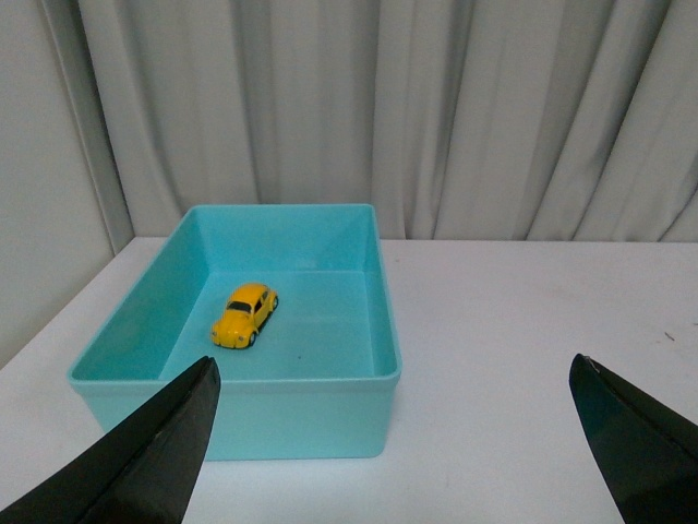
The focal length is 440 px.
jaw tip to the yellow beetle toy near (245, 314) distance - 15 in
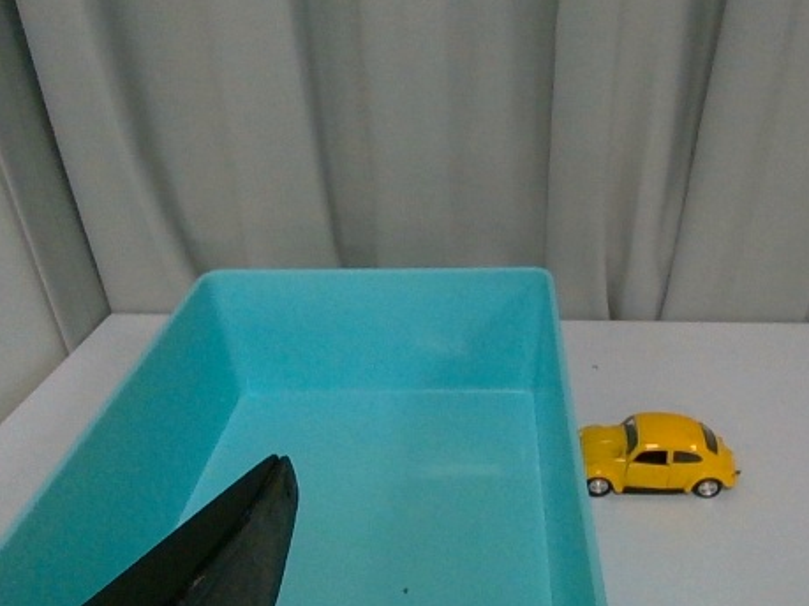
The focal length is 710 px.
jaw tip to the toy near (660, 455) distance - 14 in
